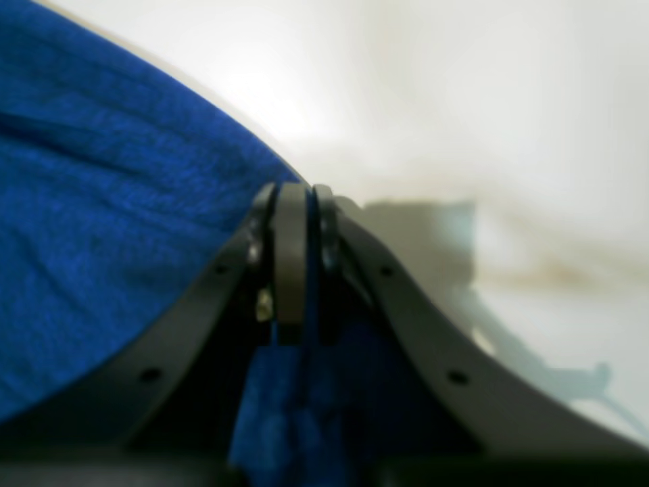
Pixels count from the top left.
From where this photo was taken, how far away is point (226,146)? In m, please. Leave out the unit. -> 0.120
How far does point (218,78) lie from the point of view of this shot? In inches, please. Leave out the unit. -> 5.0
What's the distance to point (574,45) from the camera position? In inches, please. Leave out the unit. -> 4.9
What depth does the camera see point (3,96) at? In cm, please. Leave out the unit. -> 11.6
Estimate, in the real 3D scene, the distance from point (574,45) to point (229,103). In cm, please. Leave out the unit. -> 11.7
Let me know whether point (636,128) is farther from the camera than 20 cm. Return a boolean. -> False
